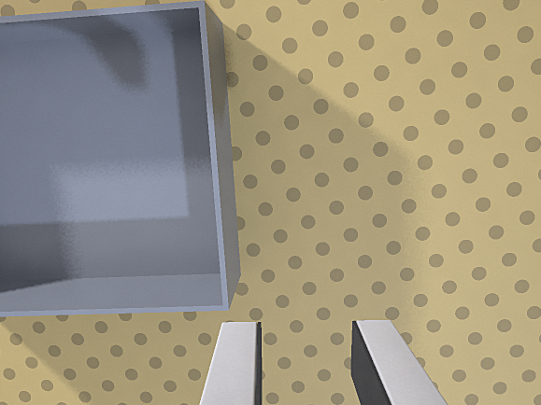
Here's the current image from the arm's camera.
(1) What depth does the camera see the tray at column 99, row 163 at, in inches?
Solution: About 8.1 in.
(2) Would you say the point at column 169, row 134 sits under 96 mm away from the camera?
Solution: No.
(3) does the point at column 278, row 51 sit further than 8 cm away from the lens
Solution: Yes.
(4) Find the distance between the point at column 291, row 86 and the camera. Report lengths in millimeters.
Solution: About 197 mm.
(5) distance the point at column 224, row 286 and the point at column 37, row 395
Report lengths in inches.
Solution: About 5.3 in.
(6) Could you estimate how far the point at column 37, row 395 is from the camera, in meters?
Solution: About 0.233 m.
